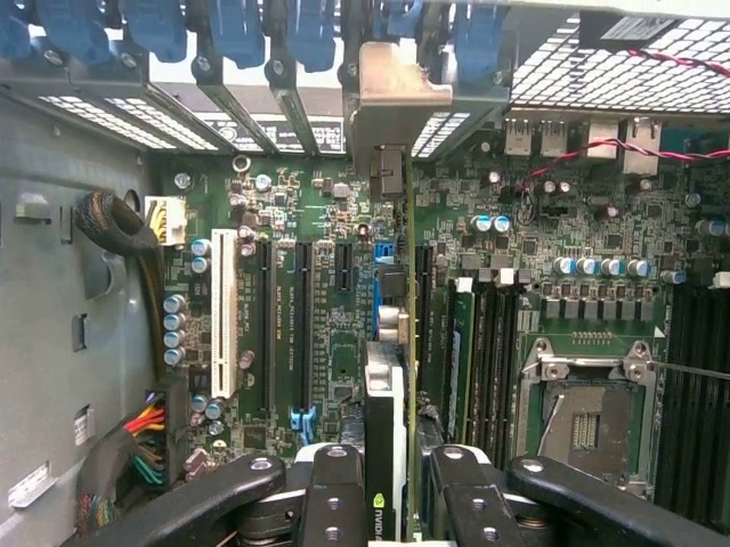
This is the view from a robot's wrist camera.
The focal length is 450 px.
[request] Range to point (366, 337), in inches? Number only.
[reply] 9.5
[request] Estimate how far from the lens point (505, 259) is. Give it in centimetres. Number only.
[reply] 23.8
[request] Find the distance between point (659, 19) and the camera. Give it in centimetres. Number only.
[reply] 9.3
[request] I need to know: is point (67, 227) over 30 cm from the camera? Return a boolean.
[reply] false
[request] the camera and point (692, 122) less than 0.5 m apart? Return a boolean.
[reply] true
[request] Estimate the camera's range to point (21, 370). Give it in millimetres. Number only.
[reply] 147
